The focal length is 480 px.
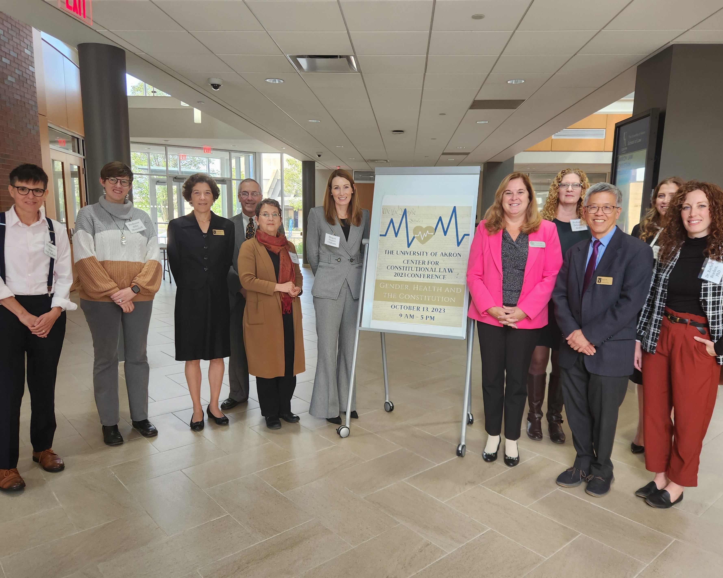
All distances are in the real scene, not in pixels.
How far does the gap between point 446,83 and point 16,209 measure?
185 inches

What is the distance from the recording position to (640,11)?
365 centimetres

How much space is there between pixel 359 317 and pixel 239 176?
14052 millimetres

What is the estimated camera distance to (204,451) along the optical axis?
300 centimetres

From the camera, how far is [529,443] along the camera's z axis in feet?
10.4

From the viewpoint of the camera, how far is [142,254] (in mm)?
3023

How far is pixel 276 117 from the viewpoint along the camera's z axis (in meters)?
7.85

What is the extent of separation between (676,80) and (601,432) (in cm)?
352

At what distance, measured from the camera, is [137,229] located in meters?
2.99

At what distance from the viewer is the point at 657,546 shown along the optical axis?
215 centimetres

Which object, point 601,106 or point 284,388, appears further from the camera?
point 601,106

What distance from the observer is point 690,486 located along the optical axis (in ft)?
8.00

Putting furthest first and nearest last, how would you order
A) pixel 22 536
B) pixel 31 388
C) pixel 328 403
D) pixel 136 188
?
pixel 136 188, pixel 328 403, pixel 31 388, pixel 22 536

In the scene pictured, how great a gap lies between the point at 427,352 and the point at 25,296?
3.85 metres

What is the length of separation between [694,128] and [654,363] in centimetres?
301

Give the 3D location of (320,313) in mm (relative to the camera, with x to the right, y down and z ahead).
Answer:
(-284, 168, 3297)

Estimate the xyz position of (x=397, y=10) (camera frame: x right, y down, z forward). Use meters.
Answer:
(0.28, -2.17, 3.76)

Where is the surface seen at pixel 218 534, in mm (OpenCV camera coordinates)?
(-653, 1122, 2195)

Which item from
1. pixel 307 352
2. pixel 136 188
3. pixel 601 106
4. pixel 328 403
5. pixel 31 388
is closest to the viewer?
pixel 31 388

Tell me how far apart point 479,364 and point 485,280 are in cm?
237

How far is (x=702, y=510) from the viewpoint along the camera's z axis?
2443 millimetres

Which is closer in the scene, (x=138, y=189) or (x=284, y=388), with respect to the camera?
(x=284, y=388)

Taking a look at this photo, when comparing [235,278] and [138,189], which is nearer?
[235,278]
